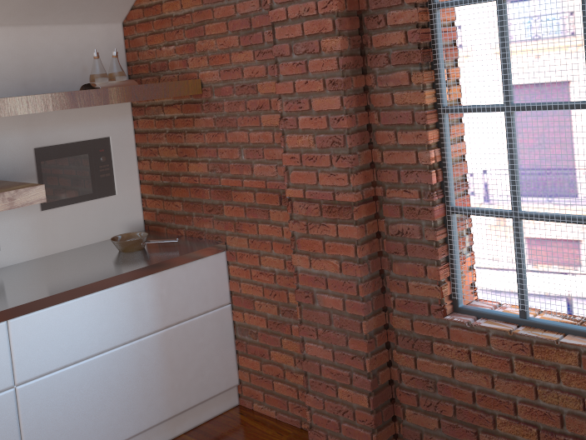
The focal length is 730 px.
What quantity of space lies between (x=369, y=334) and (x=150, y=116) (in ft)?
5.92

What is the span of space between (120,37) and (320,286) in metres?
1.91

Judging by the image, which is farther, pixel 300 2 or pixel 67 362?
pixel 67 362

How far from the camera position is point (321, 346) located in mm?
3286

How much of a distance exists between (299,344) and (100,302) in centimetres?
95

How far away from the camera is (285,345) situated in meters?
3.64

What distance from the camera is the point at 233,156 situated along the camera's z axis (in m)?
3.62

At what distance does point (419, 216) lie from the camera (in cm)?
293

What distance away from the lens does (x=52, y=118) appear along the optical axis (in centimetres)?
381

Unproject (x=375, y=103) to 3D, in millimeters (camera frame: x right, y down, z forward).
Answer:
(337, -470, 2950)

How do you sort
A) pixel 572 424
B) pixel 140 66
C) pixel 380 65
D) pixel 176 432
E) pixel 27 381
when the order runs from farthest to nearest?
pixel 140 66
pixel 176 432
pixel 27 381
pixel 380 65
pixel 572 424

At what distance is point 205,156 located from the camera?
12.4 feet

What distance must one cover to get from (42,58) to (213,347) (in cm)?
173

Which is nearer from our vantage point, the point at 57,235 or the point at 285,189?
the point at 285,189

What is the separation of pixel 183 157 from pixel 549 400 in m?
2.14

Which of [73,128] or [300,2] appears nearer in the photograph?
[300,2]

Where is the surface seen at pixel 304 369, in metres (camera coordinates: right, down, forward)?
(0.05, 0.65, 3.38)

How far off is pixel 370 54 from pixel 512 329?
1.17 meters

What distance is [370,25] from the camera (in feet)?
9.45

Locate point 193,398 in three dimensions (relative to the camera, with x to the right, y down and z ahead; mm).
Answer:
(-491, 866, 3741)

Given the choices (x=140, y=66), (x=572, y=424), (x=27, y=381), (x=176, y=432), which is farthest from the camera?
(x=140, y=66)

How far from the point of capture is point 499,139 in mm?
6185

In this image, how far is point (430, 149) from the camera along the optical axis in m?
2.83
